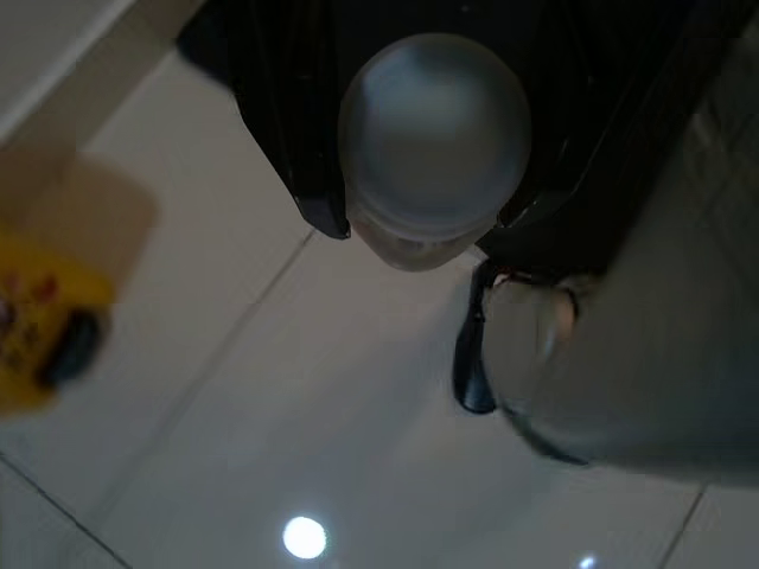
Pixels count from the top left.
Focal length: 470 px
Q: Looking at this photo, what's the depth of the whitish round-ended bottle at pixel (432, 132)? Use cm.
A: 8.0
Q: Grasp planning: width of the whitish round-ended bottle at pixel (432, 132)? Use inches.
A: 1.3
